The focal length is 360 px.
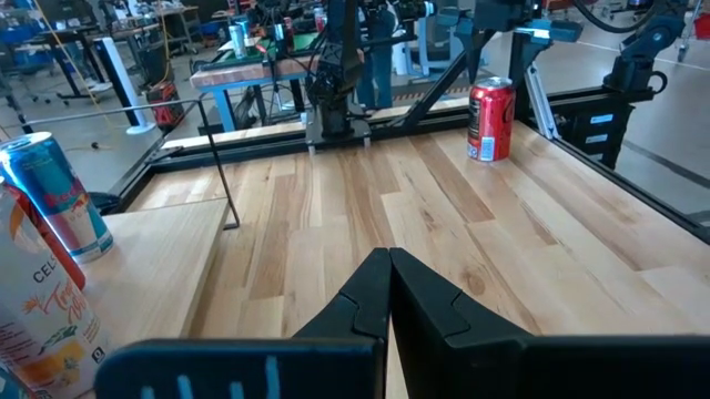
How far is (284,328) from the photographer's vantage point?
0.345 meters

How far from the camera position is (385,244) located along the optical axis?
17.13 inches

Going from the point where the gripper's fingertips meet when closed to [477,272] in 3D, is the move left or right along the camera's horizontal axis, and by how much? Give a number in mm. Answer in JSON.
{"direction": "right", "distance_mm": 117}

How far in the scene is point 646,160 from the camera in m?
2.126

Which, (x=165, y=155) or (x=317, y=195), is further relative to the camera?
(x=165, y=155)

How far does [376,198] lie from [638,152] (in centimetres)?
243.2

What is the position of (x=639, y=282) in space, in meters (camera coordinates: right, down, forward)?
(0.272, 0.076, 0.342)

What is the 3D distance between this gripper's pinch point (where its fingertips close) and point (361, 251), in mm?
323

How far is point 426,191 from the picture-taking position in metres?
0.527

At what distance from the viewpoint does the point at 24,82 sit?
13.777ft

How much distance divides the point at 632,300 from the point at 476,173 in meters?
0.276

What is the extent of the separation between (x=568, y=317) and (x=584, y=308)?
0.78 inches

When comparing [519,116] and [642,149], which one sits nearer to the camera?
[519,116]

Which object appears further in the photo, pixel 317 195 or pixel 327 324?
pixel 317 195

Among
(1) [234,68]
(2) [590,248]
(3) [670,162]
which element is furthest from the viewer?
(3) [670,162]

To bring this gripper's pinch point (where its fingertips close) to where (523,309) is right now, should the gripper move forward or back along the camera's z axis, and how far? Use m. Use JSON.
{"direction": "forward", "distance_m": 0.222}

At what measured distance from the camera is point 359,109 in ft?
2.444

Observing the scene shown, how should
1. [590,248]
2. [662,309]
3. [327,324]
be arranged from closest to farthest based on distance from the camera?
[327,324], [662,309], [590,248]

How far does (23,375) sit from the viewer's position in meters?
0.226

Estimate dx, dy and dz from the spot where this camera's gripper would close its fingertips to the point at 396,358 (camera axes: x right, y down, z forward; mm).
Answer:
(23, 113, 195)

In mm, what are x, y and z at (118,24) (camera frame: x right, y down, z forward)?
(-2690, -2003, 3998)

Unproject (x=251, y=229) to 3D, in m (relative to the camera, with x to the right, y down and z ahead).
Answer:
(-0.146, 0.037, 0.494)

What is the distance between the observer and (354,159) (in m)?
0.650

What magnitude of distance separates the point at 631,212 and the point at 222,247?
51.3 cm

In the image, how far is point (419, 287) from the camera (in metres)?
0.078

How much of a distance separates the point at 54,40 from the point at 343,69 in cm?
499.1

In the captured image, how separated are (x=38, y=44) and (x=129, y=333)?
5.452 m
